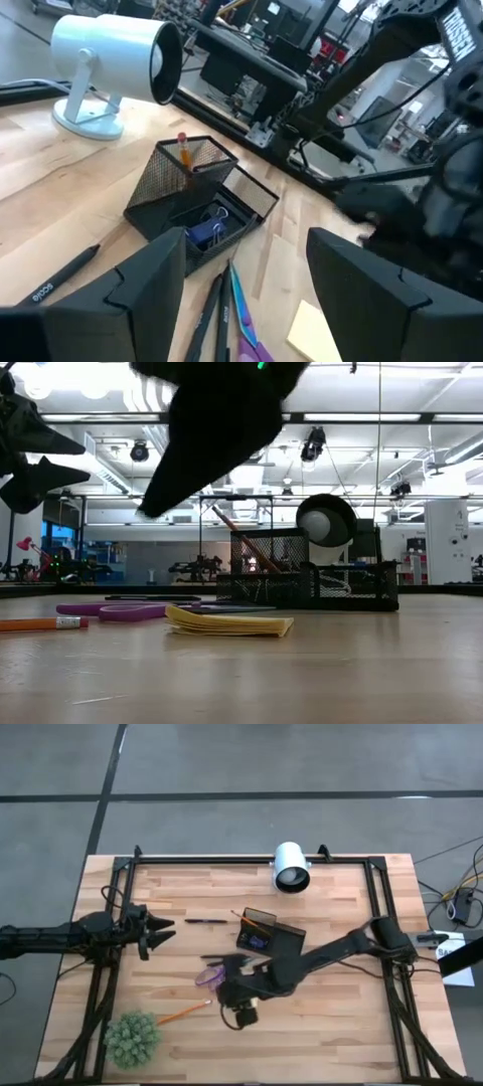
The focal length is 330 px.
How far in the gripper's pointing direction does the pencil at (183, 154) lie beyond the fingertips (cm)? -> 24.4 centimeters
To grab the pencil at (183, 154), do I steer left or right? -> left
